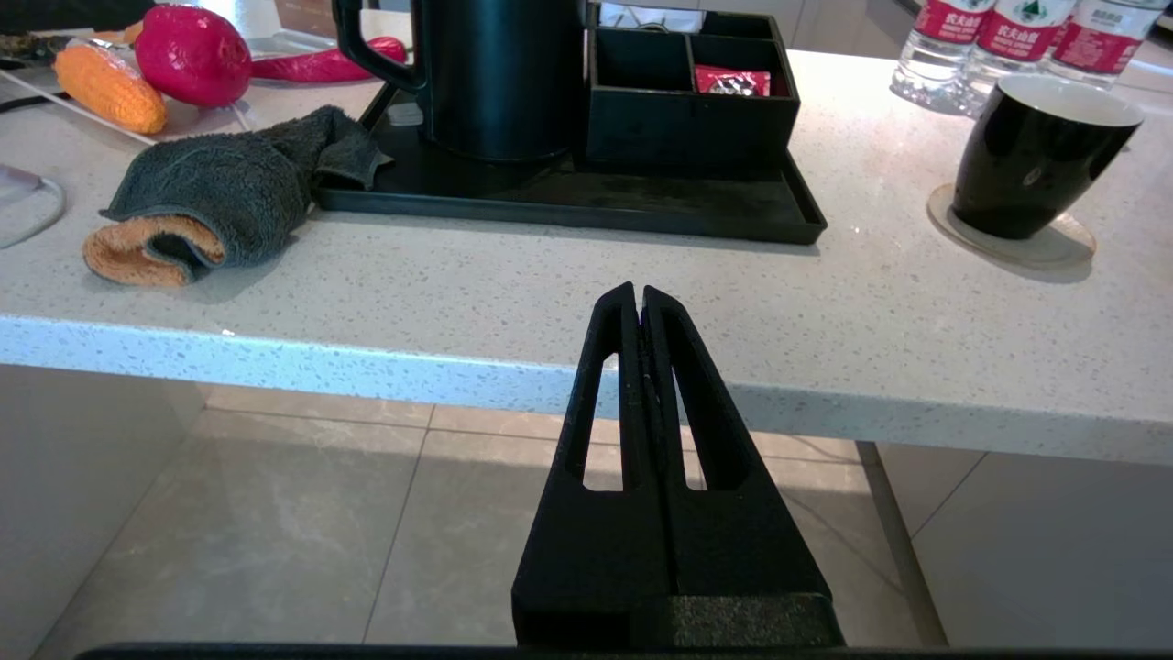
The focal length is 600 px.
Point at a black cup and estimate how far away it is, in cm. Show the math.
Location: (1052, 131)
Opposite edges: (1001, 237), (1078, 83)
Size in pixels = √((1078 - 1001)² + (237 - 83)²) = 172 px
Physical size ≈ 12.2 cm
Depth = focal length · physical size / size in pixels = 600 · 12.2 / 172 = 42.6 cm
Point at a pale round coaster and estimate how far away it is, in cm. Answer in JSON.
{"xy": [1060, 246], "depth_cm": 44.9}
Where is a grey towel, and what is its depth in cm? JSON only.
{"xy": [225, 180], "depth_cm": 32.3}
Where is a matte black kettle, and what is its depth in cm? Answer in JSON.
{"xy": [490, 79], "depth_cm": 42.8}
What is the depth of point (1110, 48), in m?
0.560
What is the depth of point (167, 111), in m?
0.483
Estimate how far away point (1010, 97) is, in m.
0.401
